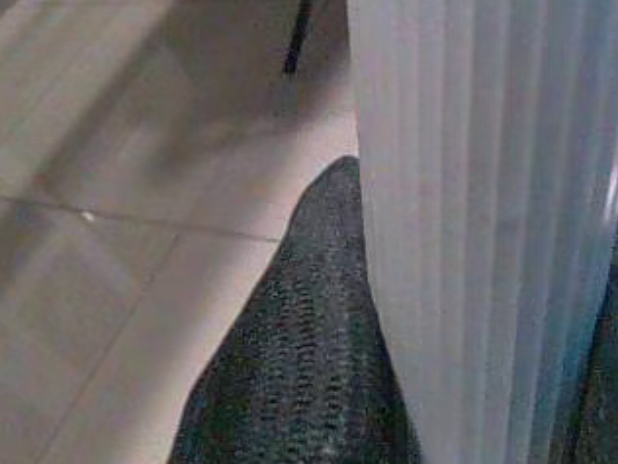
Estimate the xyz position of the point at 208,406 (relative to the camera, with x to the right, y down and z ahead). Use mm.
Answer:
(-8, 14, 66)

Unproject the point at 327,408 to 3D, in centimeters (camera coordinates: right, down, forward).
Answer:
(0.2, 1.4, 6.5)

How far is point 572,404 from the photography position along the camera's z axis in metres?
0.071

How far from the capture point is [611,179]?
5.8 centimetres

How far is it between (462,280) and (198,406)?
0.077 feet

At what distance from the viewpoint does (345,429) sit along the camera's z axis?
6.5 cm

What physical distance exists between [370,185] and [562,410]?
2.7 cm

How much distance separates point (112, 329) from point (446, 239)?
3.626ft

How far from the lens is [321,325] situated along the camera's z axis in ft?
0.229

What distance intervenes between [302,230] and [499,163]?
0.026 metres

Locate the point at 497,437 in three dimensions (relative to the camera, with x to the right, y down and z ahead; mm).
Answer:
(17, 18, 72)

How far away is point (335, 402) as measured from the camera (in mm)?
66

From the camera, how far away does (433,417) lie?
0.073 metres

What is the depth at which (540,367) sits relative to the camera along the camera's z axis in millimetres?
66

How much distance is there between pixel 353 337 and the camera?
70 mm

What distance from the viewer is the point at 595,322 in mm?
67
